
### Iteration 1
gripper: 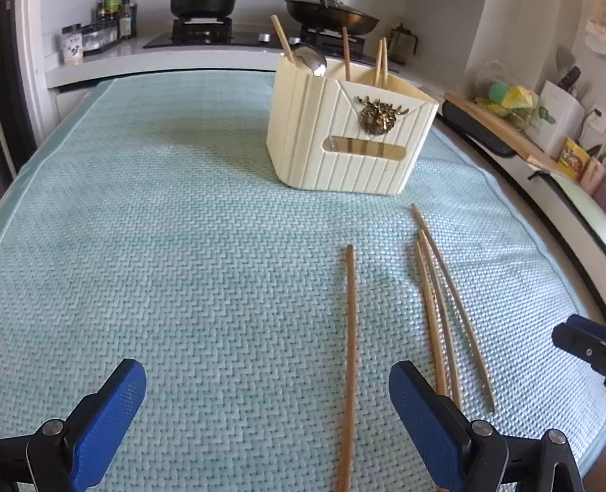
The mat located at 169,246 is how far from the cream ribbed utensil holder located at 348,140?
19.7 cm

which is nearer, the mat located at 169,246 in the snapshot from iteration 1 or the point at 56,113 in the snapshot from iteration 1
the mat located at 169,246 in the snapshot from iteration 1

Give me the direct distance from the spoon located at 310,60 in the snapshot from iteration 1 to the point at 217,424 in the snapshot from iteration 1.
38.4 cm


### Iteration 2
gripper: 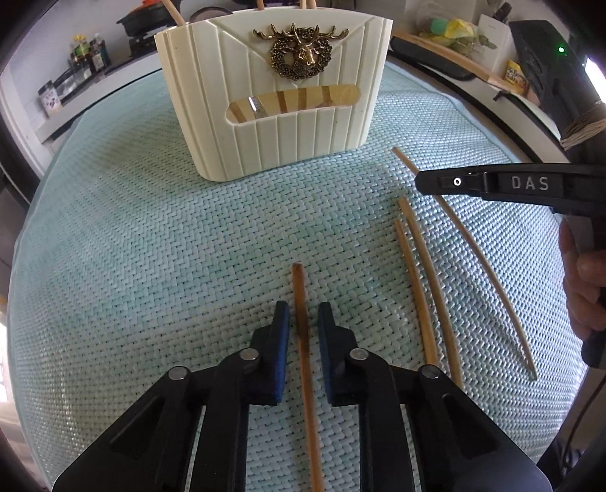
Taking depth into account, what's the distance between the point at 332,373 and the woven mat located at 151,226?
16.4 cm

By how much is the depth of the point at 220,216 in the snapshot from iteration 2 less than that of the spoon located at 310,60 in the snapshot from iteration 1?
17.0 cm

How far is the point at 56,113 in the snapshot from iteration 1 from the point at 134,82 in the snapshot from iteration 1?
27.2 cm

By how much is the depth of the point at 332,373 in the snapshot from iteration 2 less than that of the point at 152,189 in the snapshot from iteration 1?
21.1 cm

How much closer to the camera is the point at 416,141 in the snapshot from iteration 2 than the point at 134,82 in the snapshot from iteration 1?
33.0 cm

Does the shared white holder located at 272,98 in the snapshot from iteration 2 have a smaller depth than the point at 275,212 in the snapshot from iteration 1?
yes

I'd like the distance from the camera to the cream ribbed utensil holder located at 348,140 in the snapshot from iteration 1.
29.5 cm

